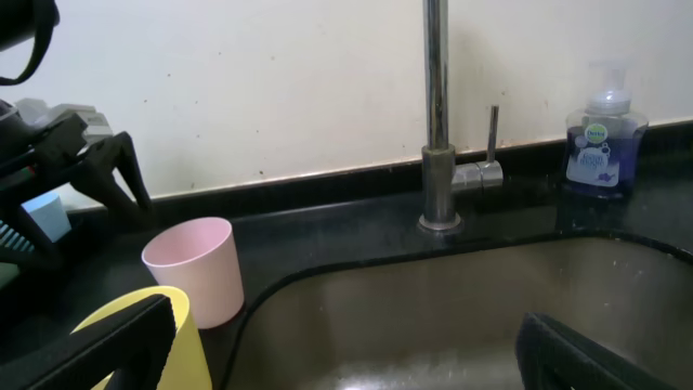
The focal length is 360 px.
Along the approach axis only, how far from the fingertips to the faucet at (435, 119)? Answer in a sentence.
Ignoring sideways offset, the faucet at (435, 119) is ahead of the fingertips along the gripper's pointing direction by 12.0 in.
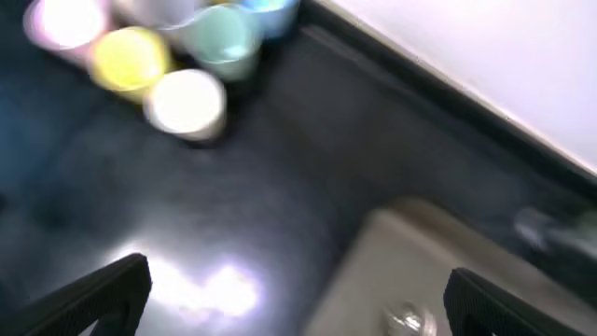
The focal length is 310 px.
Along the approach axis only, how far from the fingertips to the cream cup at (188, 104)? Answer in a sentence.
Ignoring sideways offset, the cream cup at (188, 104) is ahead of the fingertips along the gripper's pointing direction by 10.8 in.
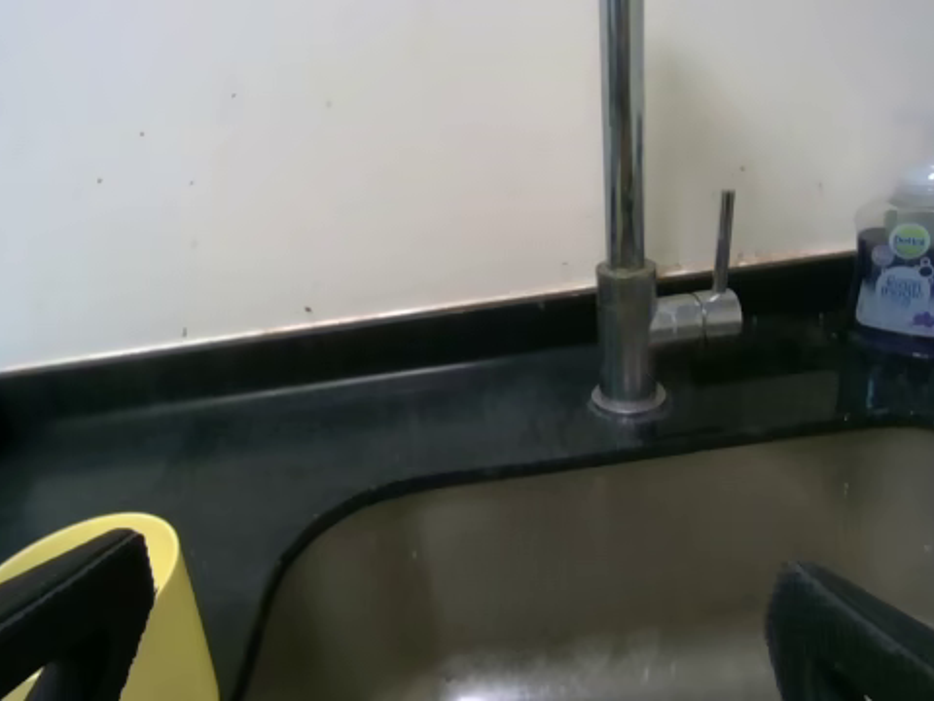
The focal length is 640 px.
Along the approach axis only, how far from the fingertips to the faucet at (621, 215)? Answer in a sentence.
Ignoring sideways offset, the faucet at (621, 215) is ahead of the fingertips along the gripper's pointing direction by 12.0 in.
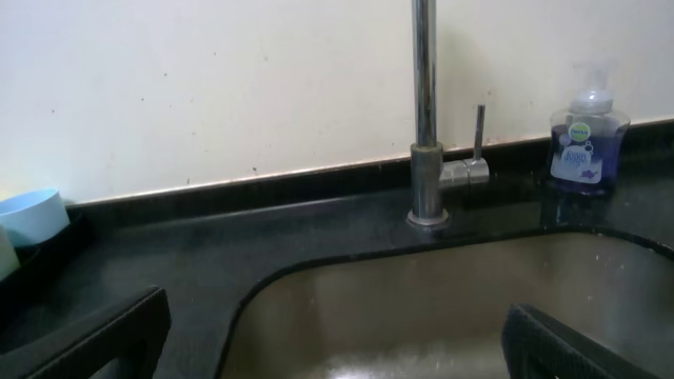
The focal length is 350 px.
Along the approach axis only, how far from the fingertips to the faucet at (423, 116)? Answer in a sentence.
Ignoring sideways offset, the faucet at (423, 116) is ahead of the fingertips along the gripper's pointing direction by 12.0 in.
